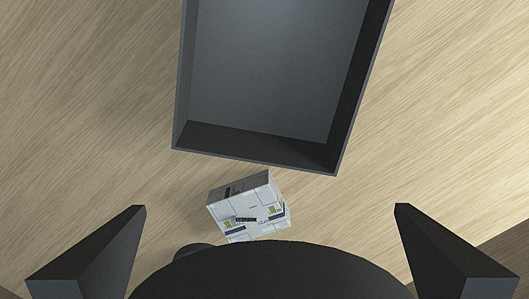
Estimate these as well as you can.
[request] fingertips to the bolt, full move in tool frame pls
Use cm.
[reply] 3.2 centimetres to the left, then 20.0 centimetres down, then 23.9 centimetres forward.
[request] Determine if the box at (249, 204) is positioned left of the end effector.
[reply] Yes.
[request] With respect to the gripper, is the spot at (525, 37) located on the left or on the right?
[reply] Right.
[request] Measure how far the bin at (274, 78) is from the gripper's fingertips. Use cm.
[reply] 27.9 centimetres.
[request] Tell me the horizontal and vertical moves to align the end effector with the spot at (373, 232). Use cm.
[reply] 14.8 centimetres to the right, then 25.4 centimetres down.
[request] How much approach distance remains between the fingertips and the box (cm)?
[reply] 24.5 centimetres.
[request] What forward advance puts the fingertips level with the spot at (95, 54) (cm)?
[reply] 28.2 centimetres.
